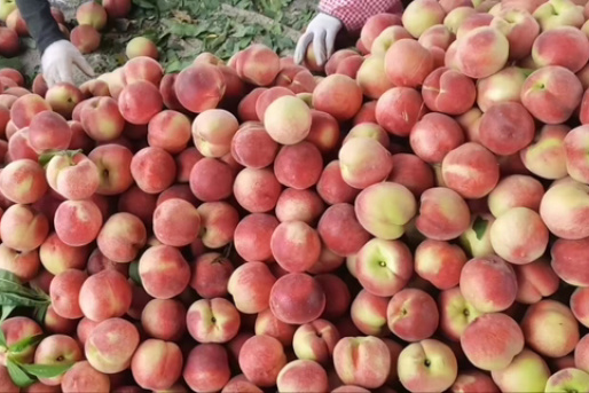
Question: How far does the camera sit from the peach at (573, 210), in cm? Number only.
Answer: 86.7

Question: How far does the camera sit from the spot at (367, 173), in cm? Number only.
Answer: 93.7

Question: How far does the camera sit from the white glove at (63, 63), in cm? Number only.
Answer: 149.6

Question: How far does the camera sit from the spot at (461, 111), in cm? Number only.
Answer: 98.1

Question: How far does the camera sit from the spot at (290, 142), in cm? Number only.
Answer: 98.3

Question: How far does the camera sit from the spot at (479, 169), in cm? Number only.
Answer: 91.7

